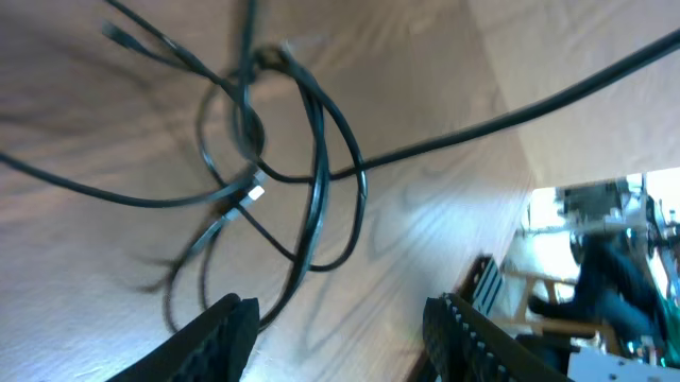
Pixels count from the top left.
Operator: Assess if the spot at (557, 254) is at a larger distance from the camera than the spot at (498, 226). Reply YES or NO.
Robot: YES
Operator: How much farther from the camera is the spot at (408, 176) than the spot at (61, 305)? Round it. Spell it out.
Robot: twenty-eight centimetres
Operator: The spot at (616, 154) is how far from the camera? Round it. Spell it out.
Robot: seventy-two centimetres
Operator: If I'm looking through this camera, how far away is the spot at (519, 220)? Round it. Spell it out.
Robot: seventy-five centimetres
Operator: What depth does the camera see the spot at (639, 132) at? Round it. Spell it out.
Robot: sixty-eight centimetres
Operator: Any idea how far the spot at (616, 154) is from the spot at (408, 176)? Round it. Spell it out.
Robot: fifty-three centimetres
